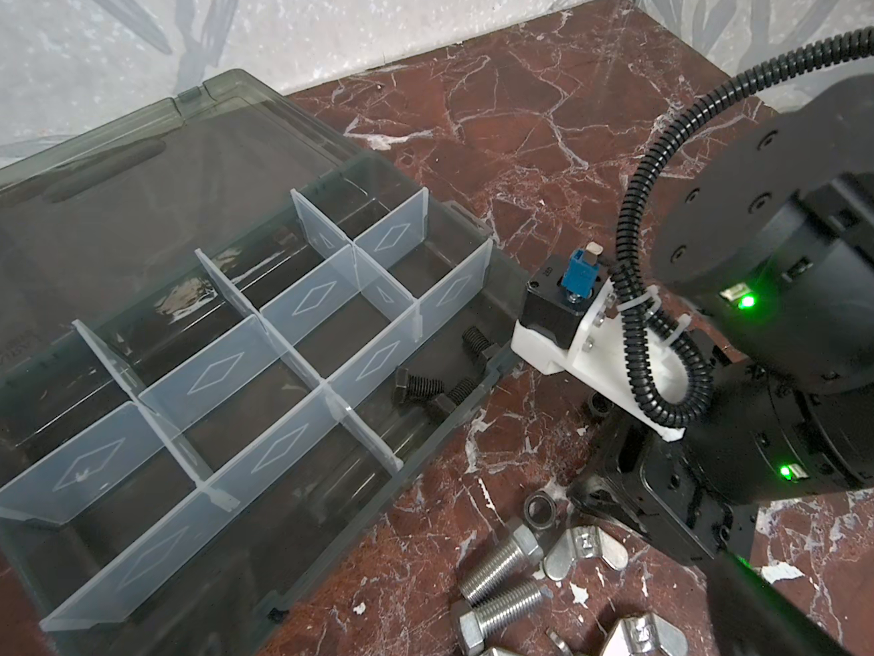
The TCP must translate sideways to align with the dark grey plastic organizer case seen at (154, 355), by 22.0 cm to the left.
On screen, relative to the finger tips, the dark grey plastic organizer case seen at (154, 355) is higher.
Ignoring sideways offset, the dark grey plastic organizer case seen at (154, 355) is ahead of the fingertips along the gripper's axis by 20.4 cm.
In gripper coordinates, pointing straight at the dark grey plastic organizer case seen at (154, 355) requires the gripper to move down.
